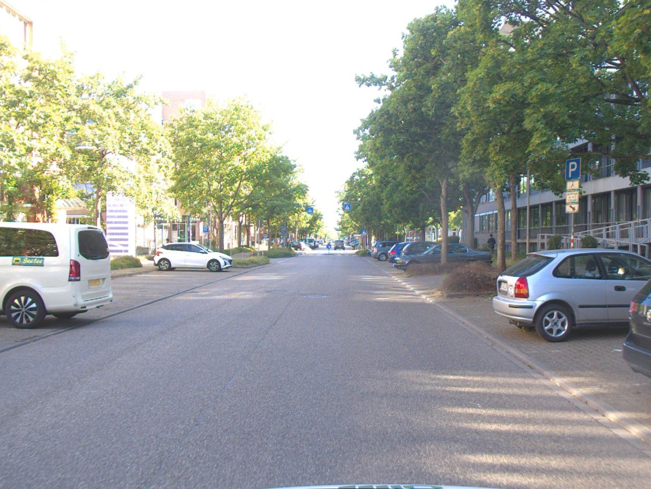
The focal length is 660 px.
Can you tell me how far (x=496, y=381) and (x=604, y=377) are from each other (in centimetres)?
127

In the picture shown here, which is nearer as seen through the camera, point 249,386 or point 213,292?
point 249,386

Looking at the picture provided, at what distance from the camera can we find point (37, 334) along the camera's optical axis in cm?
1170

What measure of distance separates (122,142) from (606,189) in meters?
30.4

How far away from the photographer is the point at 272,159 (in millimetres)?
40467

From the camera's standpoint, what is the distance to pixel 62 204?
42858 millimetres

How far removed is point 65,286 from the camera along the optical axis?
12223 mm

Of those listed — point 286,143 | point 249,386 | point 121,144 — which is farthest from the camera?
point 286,143

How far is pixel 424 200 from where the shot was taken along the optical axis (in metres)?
49.6

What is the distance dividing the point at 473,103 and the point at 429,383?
8.52 metres

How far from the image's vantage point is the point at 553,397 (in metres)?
6.72

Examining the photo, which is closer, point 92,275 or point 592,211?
point 92,275

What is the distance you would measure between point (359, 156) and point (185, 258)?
34.7ft

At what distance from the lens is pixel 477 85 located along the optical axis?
1423 cm

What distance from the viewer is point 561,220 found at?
179 ft

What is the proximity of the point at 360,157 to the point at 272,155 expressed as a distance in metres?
9.51

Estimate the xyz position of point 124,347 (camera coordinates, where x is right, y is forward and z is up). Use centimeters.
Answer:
(-302, 1007, -148)

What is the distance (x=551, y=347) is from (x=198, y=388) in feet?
17.4

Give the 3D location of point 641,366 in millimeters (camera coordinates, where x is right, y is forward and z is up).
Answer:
(2928, 5974, -1076)

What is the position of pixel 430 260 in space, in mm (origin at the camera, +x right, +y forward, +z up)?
(5135, 31900, -727)

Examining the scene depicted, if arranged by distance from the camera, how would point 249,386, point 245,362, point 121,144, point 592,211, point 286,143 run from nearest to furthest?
1. point 249,386
2. point 245,362
3. point 121,144
4. point 286,143
5. point 592,211

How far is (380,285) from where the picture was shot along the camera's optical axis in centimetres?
2466

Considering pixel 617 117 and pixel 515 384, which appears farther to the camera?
pixel 617 117
